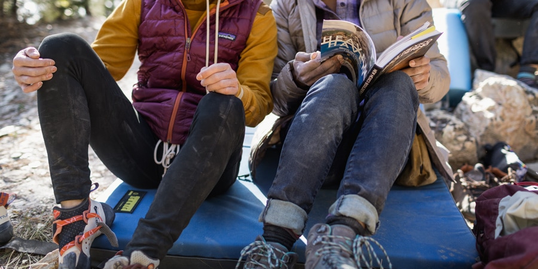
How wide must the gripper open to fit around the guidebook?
The physical width of the guidebook comes out to 0.5 feet.
